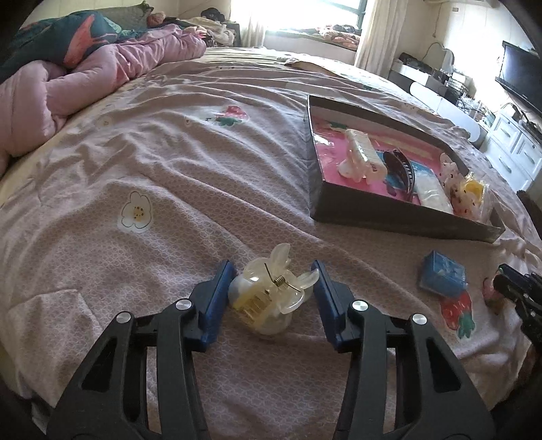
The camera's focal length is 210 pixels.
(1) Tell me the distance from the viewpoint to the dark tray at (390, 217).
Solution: Its depth is about 15.2 cm.
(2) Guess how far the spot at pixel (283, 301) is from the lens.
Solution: It's 9.6 cm away.
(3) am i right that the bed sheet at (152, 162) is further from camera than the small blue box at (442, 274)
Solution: yes
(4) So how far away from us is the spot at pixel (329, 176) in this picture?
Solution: Depth: 20.5 cm.
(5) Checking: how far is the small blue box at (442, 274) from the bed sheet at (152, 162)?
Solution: Straight line: 26.5 cm.
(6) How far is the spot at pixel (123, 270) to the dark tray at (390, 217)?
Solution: Around 20.1 cm.
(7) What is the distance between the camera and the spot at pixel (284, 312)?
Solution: It's 9.3 cm away.
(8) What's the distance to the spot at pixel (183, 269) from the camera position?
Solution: The camera is 11.3 cm from the spot at pixel (183, 269).
